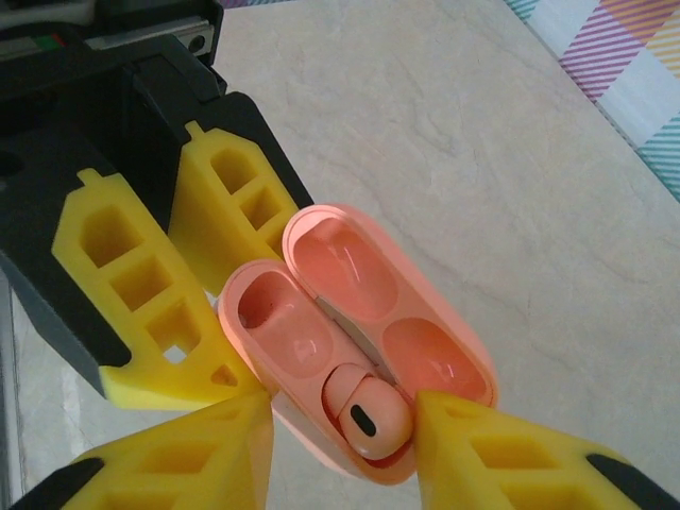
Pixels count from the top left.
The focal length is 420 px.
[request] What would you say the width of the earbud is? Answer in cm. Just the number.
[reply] 1.5
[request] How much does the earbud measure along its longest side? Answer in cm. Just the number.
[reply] 2.1
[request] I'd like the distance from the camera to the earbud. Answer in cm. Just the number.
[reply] 8.8
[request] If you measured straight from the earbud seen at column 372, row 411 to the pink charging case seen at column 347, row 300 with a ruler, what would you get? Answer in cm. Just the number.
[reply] 2.5
